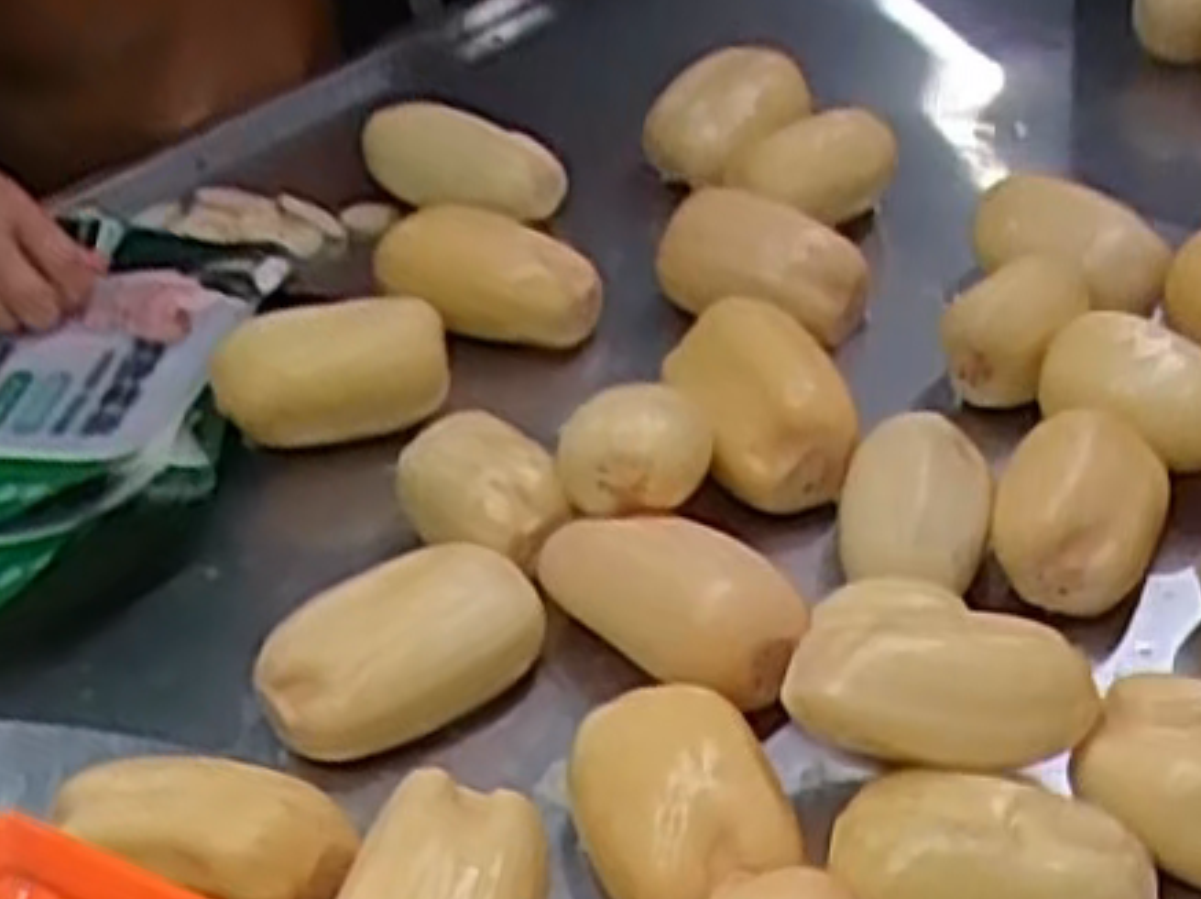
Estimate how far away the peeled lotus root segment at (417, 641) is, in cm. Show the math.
Edge pixels: (268, 718), (534, 585)
Real size ~ 14.0 cm
Apparent size = sqrt((534 - 268)**2 + (718 - 585)**2) = 297 px
Focal length ~ 1690 px
Distance from the camera = focal length * real size / apparent size = 1690 * 14.0 / 297 = 79.7 cm
